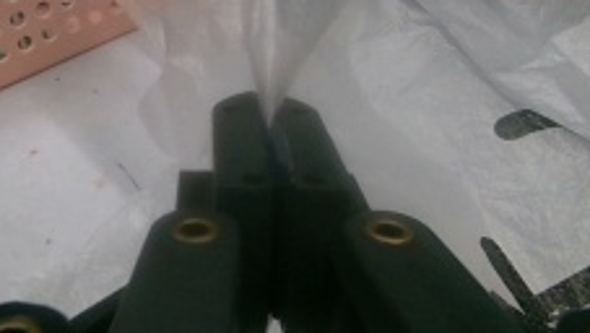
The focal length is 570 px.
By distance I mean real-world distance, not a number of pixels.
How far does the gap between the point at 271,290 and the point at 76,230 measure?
0.543 ft

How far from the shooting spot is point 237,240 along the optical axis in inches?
2.79

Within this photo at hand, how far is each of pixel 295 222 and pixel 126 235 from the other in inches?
6.31

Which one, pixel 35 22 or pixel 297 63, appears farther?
pixel 35 22

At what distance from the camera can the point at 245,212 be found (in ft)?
0.264

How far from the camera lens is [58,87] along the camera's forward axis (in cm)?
29.6

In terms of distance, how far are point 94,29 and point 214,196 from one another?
0.271 m

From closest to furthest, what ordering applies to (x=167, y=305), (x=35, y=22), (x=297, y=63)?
(x=167, y=305), (x=297, y=63), (x=35, y=22)

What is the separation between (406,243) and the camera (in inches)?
2.86

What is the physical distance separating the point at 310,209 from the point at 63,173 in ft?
0.660

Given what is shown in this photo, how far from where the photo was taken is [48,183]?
0.244m

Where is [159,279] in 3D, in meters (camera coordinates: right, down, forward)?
(-0.015, 0.013, 0.063)

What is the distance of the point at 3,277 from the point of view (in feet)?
0.679

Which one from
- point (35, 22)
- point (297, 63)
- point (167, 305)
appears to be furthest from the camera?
point (35, 22)

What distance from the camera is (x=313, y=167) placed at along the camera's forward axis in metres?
0.085

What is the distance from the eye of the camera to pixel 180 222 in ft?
0.240

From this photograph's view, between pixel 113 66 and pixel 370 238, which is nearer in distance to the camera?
pixel 370 238

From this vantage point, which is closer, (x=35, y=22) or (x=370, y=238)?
(x=370, y=238)

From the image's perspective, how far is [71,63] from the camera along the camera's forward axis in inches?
12.33

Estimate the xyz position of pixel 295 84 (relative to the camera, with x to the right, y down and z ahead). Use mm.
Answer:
(0, -19, 128)

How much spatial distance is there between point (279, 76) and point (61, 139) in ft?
0.592

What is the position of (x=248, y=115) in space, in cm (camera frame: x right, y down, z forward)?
(-0.9, -0.9, 10.3)
